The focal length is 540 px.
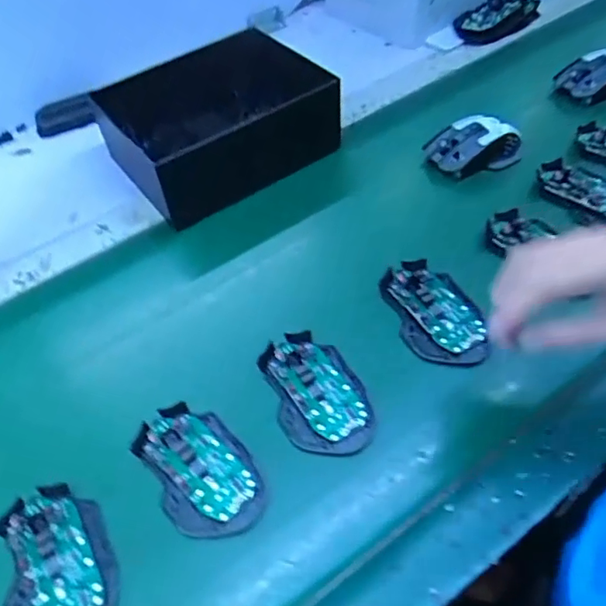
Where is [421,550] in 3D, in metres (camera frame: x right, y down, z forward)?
(0.082, 0.173, 0.378)

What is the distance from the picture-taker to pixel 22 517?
0.384m

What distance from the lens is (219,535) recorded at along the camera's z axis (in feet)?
1.280

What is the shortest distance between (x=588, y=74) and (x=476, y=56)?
15.1 cm

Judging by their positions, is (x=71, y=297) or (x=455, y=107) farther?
(x=455, y=107)

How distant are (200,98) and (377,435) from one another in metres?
0.499

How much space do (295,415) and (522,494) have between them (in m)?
0.178

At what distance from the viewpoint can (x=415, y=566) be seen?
1.219 feet

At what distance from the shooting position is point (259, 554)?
382 mm

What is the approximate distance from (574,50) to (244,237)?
0.568 meters

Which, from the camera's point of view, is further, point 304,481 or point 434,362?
point 434,362

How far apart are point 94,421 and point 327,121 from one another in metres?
0.414

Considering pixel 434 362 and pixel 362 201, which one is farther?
pixel 362 201

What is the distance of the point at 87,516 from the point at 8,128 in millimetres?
572

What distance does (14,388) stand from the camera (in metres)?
0.537

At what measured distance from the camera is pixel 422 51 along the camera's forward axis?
2.541 feet

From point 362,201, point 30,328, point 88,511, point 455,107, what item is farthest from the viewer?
point 455,107

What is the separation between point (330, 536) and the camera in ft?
1.263

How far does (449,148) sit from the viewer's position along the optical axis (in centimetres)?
61.3

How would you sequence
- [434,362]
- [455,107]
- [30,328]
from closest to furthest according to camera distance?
1. [434,362]
2. [30,328]
3. [455,107]

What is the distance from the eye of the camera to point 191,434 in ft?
1.403

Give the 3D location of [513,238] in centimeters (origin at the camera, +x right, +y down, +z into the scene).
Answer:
(20.3, -6.2, 53.8)

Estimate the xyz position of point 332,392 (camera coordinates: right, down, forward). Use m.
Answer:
(0.024, 0.074, 0.448)
